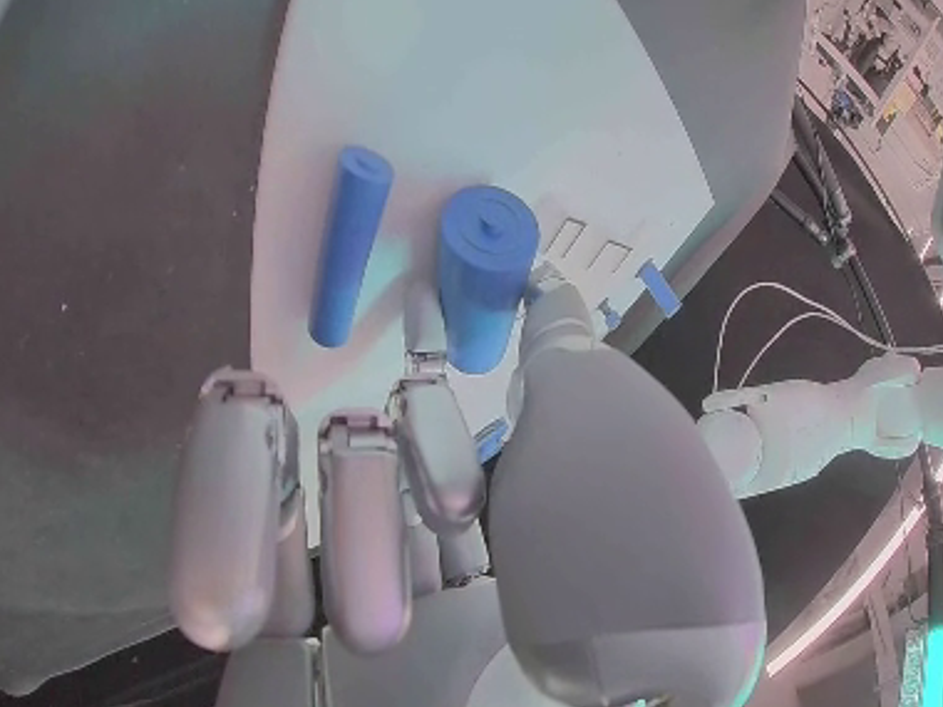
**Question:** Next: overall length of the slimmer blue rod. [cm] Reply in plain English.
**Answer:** About 4.9 cm, I think.

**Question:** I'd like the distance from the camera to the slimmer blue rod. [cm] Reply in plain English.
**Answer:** Its depth is about 7.6 cm.

